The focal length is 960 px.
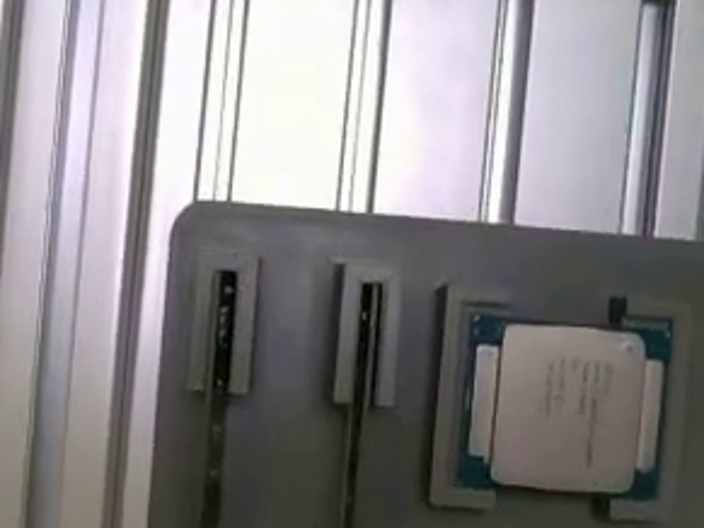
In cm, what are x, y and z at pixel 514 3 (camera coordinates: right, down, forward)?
(4.5, -7.3, 28.1)

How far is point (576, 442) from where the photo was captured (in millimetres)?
251

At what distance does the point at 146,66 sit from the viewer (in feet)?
0.875

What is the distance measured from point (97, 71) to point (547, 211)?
13.1cm

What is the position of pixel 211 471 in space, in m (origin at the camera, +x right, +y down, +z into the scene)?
(-0.038, 0.055, 0.249)

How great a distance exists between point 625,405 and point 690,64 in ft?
0.328

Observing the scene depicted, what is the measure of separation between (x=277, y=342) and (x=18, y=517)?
0.087 m

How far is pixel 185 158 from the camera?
0.871ft

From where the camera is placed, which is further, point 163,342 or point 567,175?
point 567,175

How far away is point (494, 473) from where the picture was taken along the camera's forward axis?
0.248 metres

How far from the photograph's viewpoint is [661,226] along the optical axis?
27.9 centimetres

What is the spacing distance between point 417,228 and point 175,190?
6.7 cm

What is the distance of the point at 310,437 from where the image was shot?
0.256 m

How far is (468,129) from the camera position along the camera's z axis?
275mm

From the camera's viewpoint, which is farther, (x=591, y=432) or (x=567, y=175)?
(x=567, y=175)

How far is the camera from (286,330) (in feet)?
0.844
